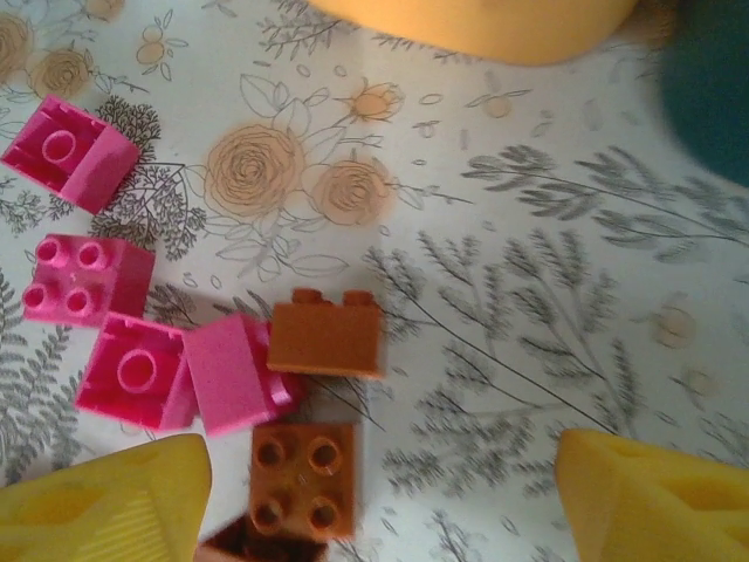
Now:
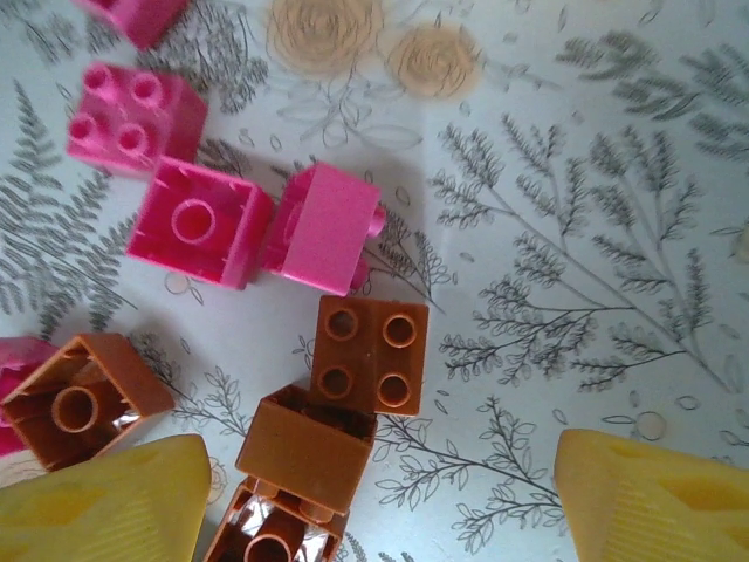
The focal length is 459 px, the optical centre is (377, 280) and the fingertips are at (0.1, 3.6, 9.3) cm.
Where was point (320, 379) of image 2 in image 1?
[253, 515]
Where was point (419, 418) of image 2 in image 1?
[368, 540]
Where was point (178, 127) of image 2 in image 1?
[123, 282]
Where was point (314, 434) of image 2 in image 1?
out of view
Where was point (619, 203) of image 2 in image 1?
[539, 302]
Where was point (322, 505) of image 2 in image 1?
out of view
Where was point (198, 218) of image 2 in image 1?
[141, 367]
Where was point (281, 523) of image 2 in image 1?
out of view
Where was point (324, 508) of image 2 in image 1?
out of view
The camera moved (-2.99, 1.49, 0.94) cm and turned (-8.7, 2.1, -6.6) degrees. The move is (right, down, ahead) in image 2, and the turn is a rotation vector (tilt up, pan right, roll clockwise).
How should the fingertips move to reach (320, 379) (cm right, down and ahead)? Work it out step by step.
In image 1: (253, 515)
Lens distortion: small
Corrected for the turn = (253, 515) rotated by (8.7, -2.1, 6.6) degrees = (222, 419)
Disparity in x = 222 - 320 = -98 px
Pixels from centre = 222 - 377 = -155 px
Depth = (focal length × move right - pixels from centre × move ahead) / disparity = (459 × (-2.99) - (-155) × 0.94) / (-98) = (-1372.41 - (-145.7)) / (-98) = -1226.71 / (-98) = 12.5 cm
Right of the camera = (x - centre x) × depth / focal length = (320 - 377) × 12.5 / 459 = -1.6 cm
Down from the camera = (y - centre y) × depth / focal length = (379 - 280) × 12.5 / 459 = 2.7 cm
Offset = (right, down, depth) - fingertips = (-1.6, 2.7, 12.5) - (0.1, 3.6, 9.3) = (-1.7, -0.9, 3.2) cm
Between the fingers? no
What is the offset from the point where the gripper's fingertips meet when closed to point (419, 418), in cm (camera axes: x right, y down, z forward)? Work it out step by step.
In image 1: (368, 540)
Lens distortion: small
Corrected for the turn = (368, 540) rotated by (8.7, -2.1, 6.6) degrees = (328, 452)
Disparity in x = 328 - 419 = -91 px
Pixels from centre = 328 - 377 = -49 px
Depth = (focal length × move right - pixels from centre × move ahead) / disparity = (459 × (-2.99) - (-49) × 0.94) / (-91) = (-1372.41 - (-46.06)) / (-91) = -1326.35 / (-91) = 14.6 cm
Right of the camera = (x - centre x) × depth / focal length = (419 - 377) × 14.6 / 459 = 1.3 cm
Down from the camera = (y - centre y) × depth / focal length = (418 - 280) × 14.6 / 459 = 4.4 cm
Offset = (right, down, depth) - fingertips = (1.3, 4.4, 14.6) - (0.1, 3.6, 9.3) = (1.2, 0.8, 5.3) cm
Between the fingers? no
